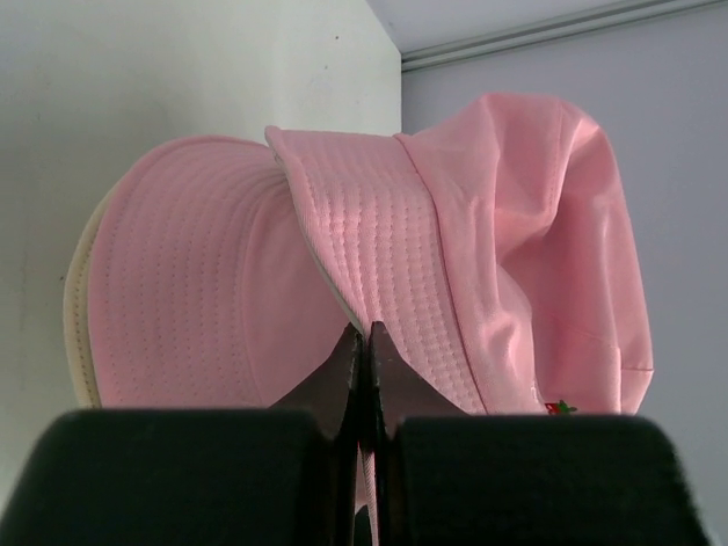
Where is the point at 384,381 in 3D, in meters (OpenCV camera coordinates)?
(0.004, 0.023, 0.094)

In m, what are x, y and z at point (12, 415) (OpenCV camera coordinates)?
(-0.186, 0.075, 0.239)

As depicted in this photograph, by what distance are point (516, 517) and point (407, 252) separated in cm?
12.8

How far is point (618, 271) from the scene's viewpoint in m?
0.213

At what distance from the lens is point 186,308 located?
6.95 inches

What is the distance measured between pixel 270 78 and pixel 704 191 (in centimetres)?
67.8

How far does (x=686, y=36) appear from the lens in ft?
2.364

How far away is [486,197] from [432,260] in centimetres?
3.3

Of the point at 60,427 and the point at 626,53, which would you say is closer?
the point at 60,427

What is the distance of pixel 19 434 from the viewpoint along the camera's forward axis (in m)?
0.242

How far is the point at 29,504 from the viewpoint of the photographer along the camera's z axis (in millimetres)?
31

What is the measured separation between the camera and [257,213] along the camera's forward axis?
182mm

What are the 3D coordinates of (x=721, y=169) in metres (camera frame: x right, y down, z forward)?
(0.556, -0.161, 0.692)

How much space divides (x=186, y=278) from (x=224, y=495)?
0.159 metres

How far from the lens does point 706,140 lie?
2.303 ft

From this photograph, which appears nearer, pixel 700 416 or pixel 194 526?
pixel 194 526

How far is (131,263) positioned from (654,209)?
2.605 feet

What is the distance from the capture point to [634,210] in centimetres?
73.8

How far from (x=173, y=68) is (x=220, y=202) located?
22.3 cm

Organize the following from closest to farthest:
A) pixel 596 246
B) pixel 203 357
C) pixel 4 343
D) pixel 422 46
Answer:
pixel 203 357, pixel 596 246, pixel 4 343, pixel 422 46

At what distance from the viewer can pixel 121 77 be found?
1.002 feet

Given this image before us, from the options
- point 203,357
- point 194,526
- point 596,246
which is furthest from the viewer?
point 596,246

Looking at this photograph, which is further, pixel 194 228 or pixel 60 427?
pixel 194 228
